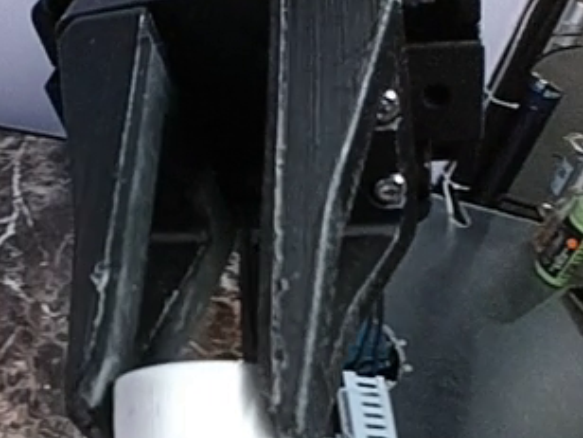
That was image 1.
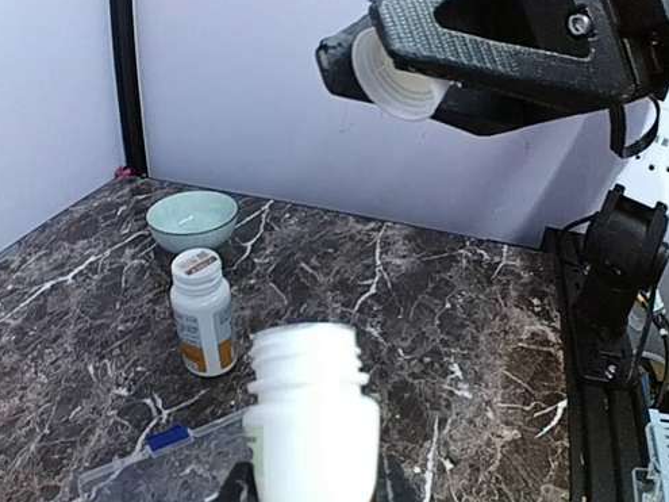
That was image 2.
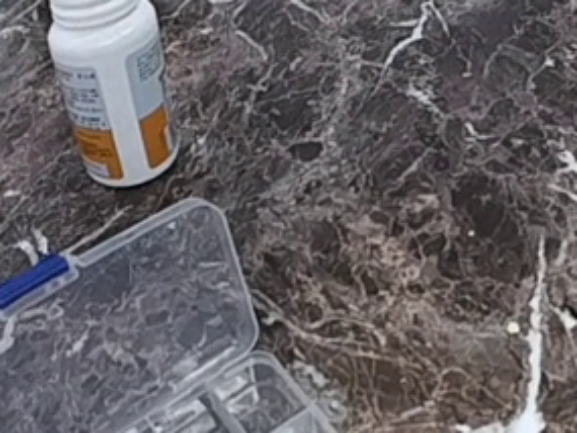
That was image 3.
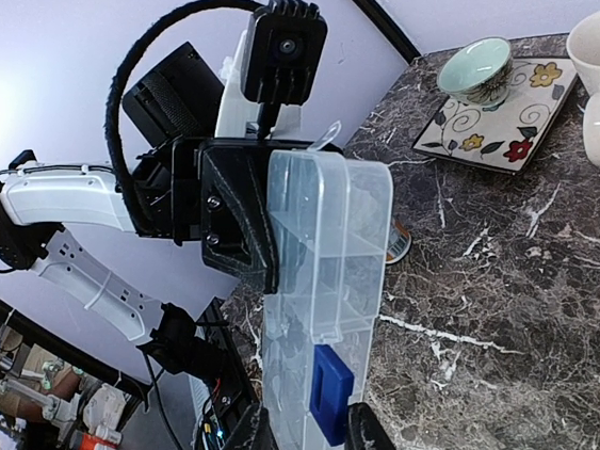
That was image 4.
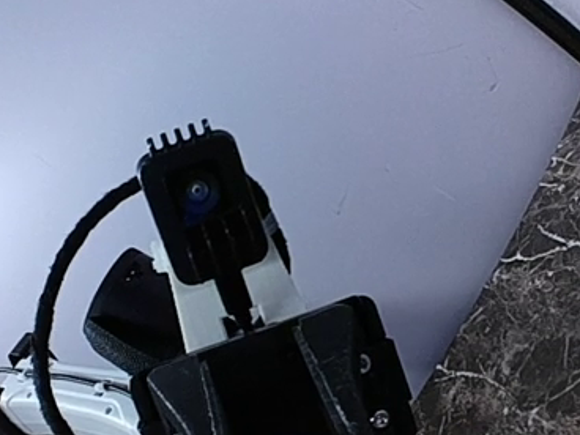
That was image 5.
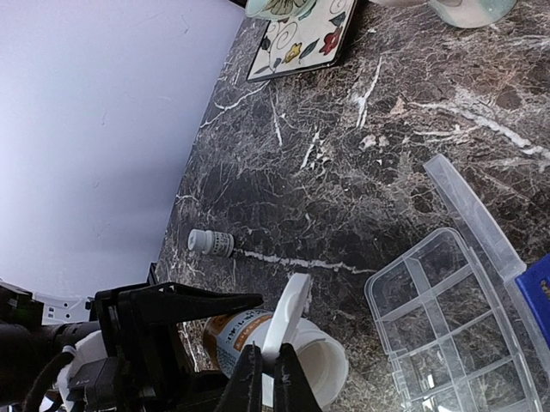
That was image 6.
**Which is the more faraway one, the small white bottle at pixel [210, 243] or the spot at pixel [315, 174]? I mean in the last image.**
The small white bottle at pixel [210, 243]

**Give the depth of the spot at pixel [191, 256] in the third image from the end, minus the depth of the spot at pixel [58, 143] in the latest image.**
195 mm

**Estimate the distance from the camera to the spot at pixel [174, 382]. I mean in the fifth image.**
172 mm

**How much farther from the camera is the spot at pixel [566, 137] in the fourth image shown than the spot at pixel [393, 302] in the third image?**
44 mm

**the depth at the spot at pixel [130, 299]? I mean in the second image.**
472 mm

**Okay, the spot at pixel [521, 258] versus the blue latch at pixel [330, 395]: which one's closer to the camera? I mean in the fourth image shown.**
The blue latch at pixel [330, 395]

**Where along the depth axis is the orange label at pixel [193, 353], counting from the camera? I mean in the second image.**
373 mm

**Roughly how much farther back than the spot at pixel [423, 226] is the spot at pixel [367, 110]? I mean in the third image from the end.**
365 mm

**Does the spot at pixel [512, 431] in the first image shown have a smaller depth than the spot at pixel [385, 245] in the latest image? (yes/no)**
No

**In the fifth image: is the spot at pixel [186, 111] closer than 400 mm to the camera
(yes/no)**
No

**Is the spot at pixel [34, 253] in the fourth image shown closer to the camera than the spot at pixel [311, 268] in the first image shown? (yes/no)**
No

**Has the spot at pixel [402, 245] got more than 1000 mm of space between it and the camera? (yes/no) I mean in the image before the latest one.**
No

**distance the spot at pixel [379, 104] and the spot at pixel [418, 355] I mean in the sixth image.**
182 mm

